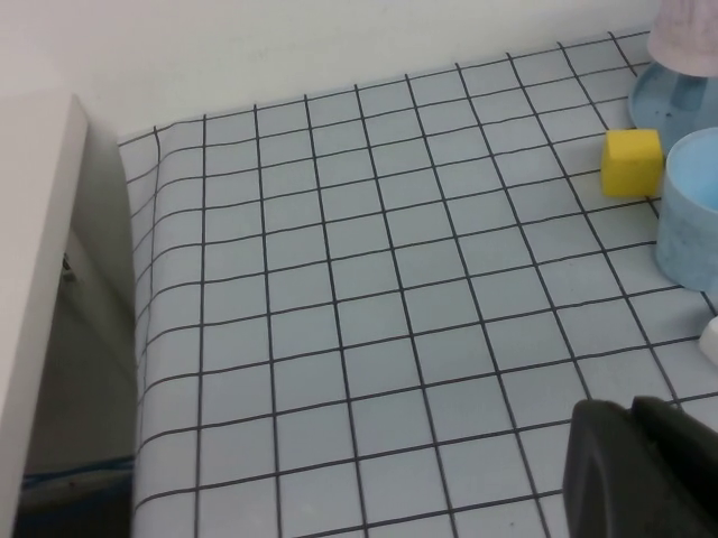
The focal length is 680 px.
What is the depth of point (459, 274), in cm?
52.3
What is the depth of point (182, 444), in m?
0.455
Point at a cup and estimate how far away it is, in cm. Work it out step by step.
Pixel: (690, 224)
Endpoints: (686, 135), (686, 288)
Span in pixels = 288 - 135 = 153 px
True span ≈ 10.7 cm
Distance from the camera = focal length * true span / span in pixels = 680 * 10.7 / 153 = 47.6 cm
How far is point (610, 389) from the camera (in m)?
0.445
